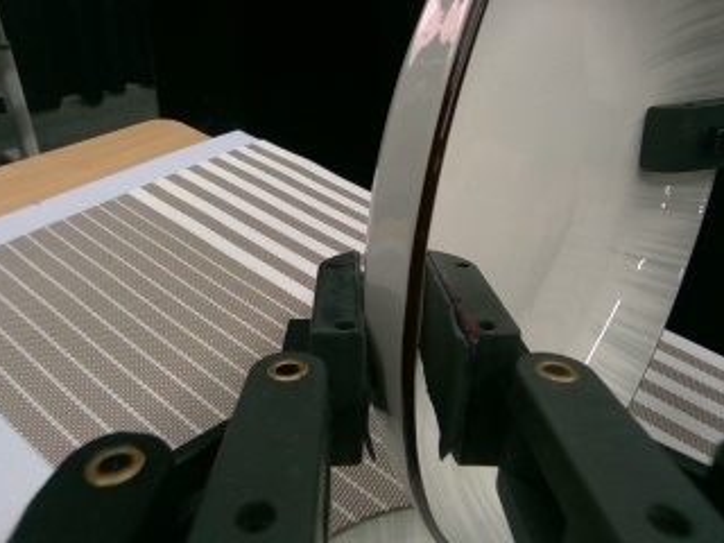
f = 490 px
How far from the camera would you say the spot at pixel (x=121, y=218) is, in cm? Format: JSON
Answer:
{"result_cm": 33.2}
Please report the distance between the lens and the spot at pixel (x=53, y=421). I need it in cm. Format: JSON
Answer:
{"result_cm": 21.6}
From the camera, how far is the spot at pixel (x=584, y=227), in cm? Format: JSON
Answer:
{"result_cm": 19.0}
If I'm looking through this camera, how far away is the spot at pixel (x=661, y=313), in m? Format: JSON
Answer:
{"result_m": 0.206}
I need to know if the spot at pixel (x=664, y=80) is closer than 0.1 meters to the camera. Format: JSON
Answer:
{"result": false}
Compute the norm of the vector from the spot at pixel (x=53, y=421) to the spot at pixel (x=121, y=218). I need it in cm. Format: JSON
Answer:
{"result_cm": 15.9}
